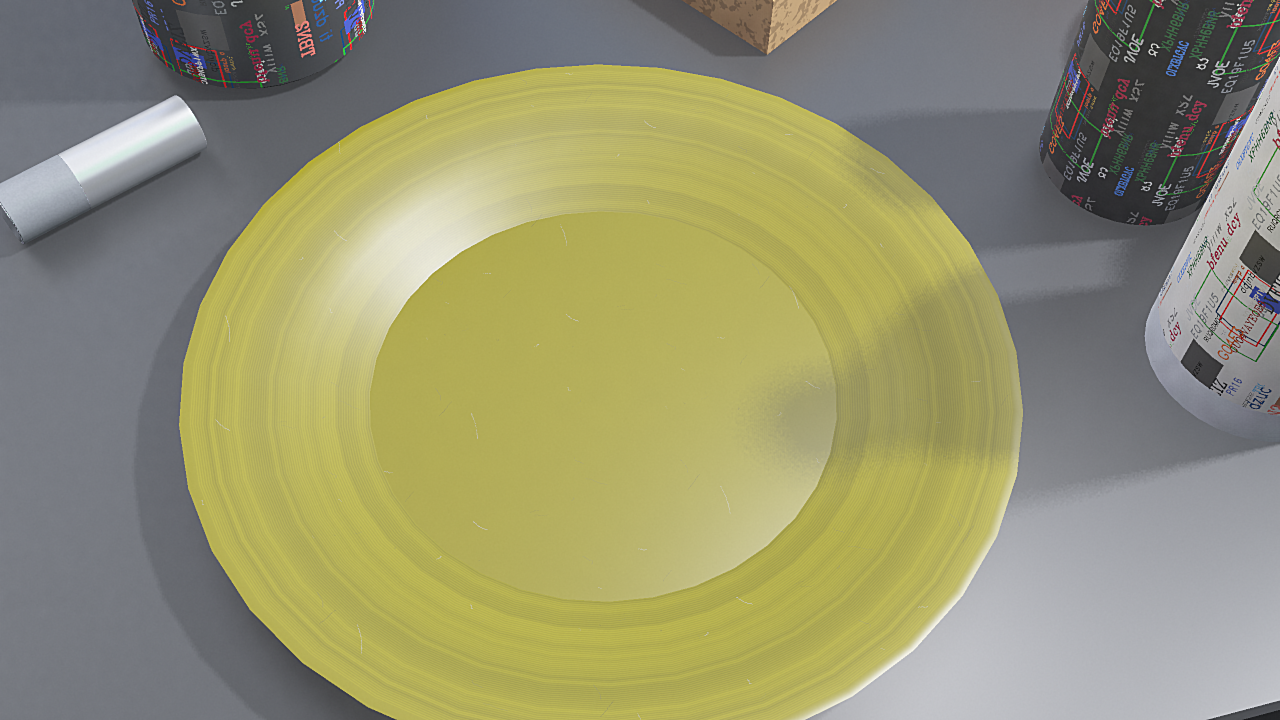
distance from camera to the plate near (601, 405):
45.9cm
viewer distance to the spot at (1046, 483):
45.1cm
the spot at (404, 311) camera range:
47.8cm
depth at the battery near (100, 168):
49.2cm
